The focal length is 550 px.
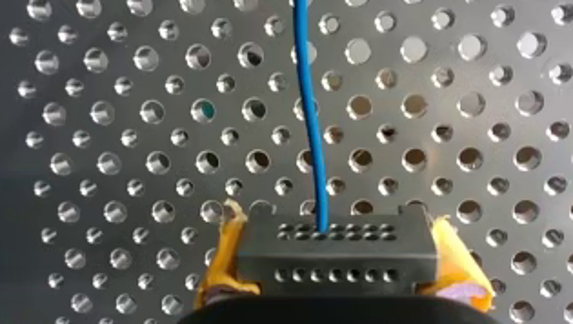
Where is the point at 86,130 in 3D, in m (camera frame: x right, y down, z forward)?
(-0.078, -0.012, 0.223)

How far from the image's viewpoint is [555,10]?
0.183 m

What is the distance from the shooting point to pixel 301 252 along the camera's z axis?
0.114 metres

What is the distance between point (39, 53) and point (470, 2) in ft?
0.532

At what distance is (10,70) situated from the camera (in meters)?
0.223

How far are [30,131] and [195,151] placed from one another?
6.8cm

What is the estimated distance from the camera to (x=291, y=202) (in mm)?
213

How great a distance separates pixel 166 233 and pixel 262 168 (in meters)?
0.048

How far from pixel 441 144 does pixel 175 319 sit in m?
0.130

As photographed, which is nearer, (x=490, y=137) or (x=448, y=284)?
(x=448, y=284)

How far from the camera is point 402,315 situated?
2.95 inches

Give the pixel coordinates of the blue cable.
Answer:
(308,68)

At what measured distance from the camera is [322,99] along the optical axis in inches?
7.97

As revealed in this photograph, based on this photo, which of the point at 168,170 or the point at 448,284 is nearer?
the point at 448,284

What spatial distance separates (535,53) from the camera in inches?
7.34

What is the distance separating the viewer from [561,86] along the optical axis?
186 mm

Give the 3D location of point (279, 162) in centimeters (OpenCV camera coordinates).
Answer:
(-0.3, 0.0, 21.1)

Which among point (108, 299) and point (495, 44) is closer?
point (495, 44)
